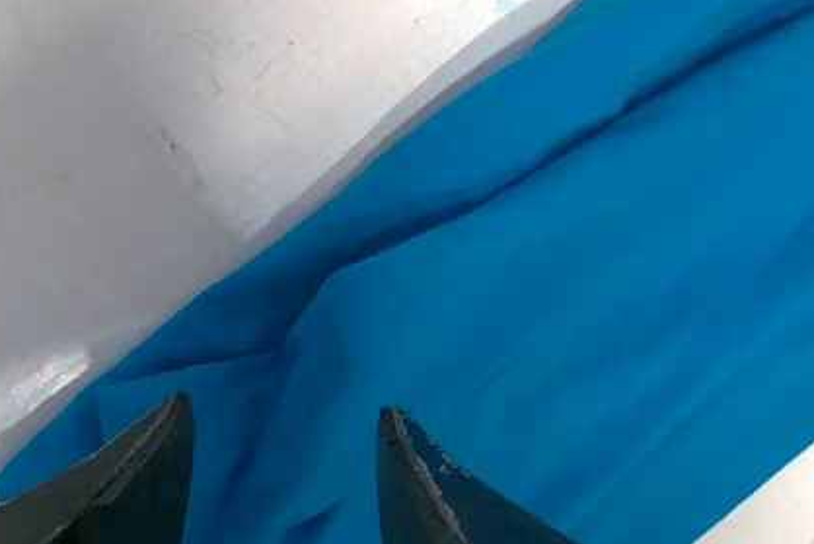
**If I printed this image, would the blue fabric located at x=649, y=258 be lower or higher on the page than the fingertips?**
In the image, the blue fabric located at x=649, y=258 appears higher than the fingertips.

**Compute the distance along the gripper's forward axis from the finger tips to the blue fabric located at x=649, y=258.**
I'd say 6.8 centimetres.

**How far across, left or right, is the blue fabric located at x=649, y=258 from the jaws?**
Something like 9.7 centimetres right.

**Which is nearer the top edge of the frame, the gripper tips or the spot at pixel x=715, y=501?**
The gripper tips are closer to the top edge than the spot at pixel x=715, y=501.

